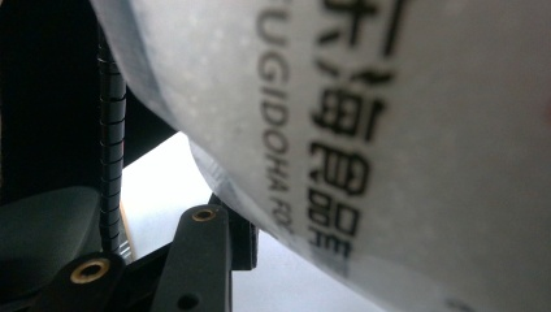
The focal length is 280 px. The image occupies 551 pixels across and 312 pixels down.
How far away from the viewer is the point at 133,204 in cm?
31.3

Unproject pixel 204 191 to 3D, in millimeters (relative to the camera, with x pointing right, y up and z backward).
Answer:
(-70, -35, -286)

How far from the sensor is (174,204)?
28.9cm

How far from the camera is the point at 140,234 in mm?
279

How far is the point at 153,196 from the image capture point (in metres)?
0.309

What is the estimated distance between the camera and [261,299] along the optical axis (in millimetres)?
196

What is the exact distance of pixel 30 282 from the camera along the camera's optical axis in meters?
0.155

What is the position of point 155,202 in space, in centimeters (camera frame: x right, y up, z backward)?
(-12.8, -4.9, -30.3)

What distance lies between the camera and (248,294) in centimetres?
20.1

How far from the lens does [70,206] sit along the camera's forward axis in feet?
0.666

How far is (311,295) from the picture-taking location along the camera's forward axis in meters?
0.186

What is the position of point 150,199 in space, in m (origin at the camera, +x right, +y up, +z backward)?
(-0.136, -0.047, -0.308)
